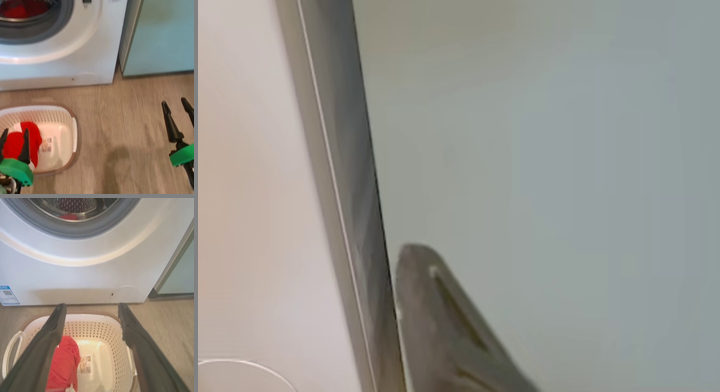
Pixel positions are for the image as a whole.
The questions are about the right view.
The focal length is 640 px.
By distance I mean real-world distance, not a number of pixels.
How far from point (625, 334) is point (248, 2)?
0.358 meters

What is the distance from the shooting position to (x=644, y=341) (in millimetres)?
523

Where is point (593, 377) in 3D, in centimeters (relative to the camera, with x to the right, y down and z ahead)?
(9.7, 13.8, 54.6)

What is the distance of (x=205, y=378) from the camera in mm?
526

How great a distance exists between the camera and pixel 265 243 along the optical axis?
430 mm

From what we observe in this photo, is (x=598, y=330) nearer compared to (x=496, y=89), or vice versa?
(x=496, y=89)

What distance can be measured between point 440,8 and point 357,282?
22.2 cm

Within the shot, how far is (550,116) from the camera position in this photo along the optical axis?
39.3cm

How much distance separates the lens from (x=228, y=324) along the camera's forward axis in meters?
0.485

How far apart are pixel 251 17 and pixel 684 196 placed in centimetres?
28.1

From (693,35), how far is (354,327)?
11.88 inches

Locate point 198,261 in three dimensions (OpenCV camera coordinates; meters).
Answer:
(-0.186, 0.050, 0.439)

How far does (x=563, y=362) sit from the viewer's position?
0.535m

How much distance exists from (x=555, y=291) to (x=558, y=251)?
0.038m

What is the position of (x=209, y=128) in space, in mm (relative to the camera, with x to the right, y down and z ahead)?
(-150, -40, 369)

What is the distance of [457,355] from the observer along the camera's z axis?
86mm

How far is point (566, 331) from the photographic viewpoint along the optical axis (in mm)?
511

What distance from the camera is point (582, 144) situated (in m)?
0.408

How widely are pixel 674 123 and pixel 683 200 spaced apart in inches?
2.29

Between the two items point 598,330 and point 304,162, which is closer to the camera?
point 304,162

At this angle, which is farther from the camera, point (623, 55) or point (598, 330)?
point (598, 330)
